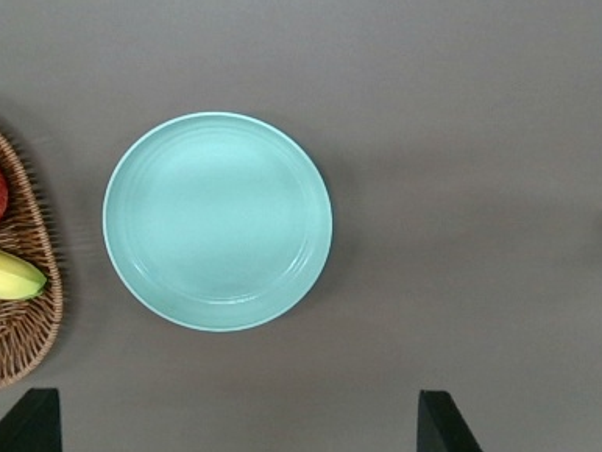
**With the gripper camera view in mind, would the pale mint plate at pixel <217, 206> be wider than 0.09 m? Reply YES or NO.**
YES

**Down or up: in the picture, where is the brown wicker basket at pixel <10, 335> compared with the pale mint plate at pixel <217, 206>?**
down

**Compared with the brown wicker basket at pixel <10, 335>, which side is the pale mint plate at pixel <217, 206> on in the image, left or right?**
right

